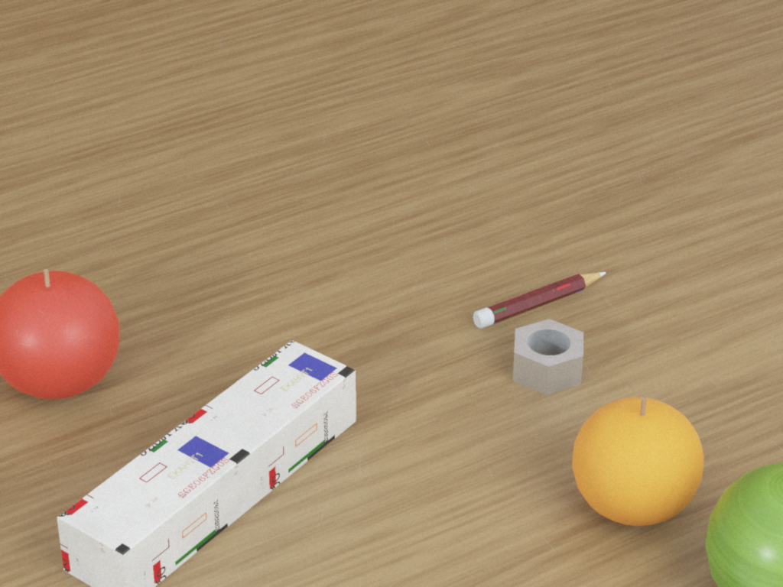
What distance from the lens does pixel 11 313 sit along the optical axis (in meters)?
1.068

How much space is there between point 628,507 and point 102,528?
26.1cm

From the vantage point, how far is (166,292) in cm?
118.7

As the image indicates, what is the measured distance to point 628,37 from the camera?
4.753ft

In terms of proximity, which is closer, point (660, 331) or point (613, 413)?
point (613, 413)

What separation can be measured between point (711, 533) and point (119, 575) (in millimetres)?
286

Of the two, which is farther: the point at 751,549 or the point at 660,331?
the point at 660,331

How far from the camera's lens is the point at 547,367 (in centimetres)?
109.7

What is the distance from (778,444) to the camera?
3.525 ft

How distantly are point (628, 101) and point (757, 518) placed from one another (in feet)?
1.664

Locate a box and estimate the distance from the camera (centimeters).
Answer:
(208, 471), 99.8 centimeters

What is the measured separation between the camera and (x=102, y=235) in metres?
1.236

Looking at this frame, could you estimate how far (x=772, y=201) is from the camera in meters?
1.271

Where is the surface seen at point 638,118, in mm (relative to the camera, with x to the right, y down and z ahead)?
(169, -120, 1355)

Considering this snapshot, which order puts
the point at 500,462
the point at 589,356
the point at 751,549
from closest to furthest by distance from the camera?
the point at 751,549, the point at 500,462, the point at 589,356

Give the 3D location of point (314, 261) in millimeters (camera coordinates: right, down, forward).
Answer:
(-47, -19, 1214)

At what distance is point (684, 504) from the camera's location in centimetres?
100.1

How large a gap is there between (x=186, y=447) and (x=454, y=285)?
0.245 meters
